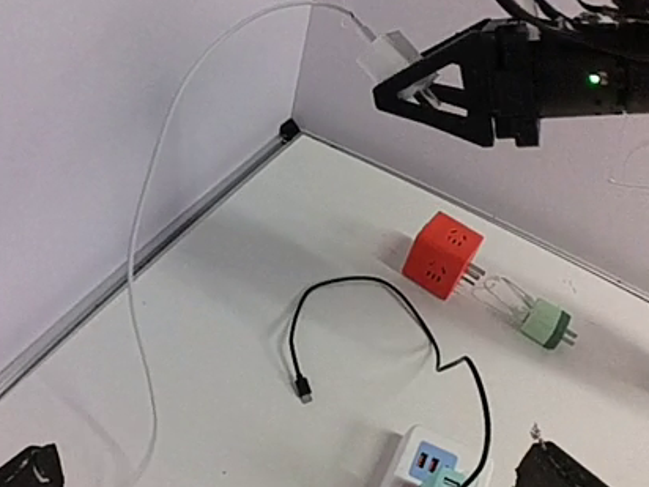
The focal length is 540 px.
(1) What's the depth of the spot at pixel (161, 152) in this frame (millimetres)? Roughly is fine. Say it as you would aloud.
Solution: Five hundred eleven millimetres.
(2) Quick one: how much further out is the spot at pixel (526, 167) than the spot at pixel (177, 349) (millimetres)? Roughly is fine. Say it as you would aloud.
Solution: One hundred ninety-six millimetres.
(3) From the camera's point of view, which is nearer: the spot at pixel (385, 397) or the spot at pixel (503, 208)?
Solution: The spot at pixel (385, 397).
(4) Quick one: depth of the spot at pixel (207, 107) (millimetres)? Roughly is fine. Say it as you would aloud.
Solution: Five hundred fifty-three millimetres.
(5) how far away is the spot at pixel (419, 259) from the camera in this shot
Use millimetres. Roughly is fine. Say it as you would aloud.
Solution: Five hundred fifty-seven millimetres.
